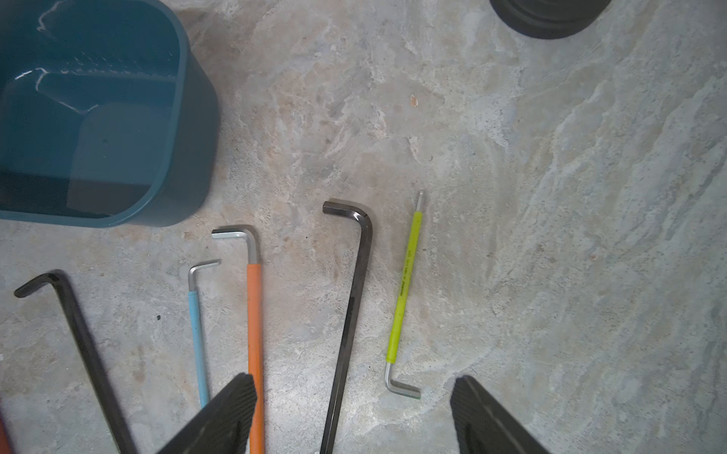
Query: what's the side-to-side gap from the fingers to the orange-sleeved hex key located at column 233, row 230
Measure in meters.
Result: left by 0.110
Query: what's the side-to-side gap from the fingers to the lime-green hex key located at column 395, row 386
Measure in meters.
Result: right by 0.033
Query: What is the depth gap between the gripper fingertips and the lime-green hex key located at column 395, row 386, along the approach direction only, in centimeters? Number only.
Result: 7.6
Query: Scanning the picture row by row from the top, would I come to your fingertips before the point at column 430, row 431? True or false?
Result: true
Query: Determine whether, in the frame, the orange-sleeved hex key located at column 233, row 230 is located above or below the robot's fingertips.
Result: above
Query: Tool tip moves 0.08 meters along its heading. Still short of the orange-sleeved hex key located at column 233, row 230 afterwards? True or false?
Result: true
